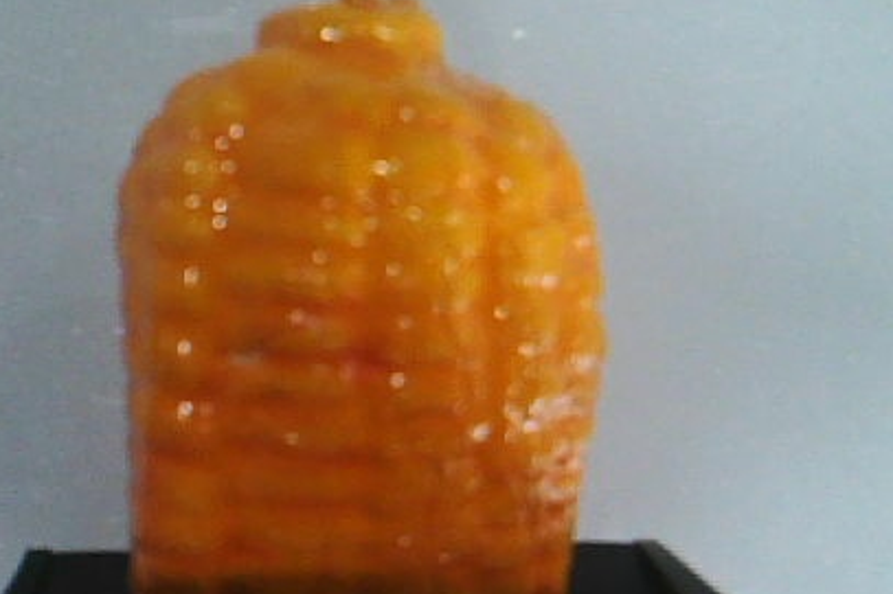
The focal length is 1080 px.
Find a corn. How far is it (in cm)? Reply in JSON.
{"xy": [365, 340], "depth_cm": 8.5}
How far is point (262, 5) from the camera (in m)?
0.119
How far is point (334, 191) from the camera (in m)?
0.083
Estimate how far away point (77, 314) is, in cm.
12.7
